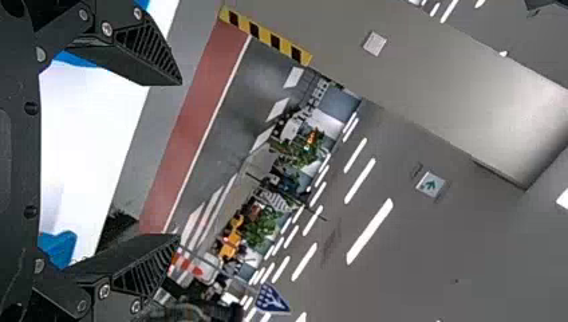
Euclidean the surface at [223, 86]–the surface at [161, 195] ... 1.54 m
closer one (the surface at [161, 195], the surface at [78, 157]) ... the surface at [78, 157]
the surface at [160, 15]-the surface at [357, 219] closer to camera ... the surface at [160, 15]
depth to the surface at [194, 188] ... 4.50 m
the surface at [223, 86] depth estimate ... 3.42 m
the surface at [322, 109] z distance from camera ... 15.04 m
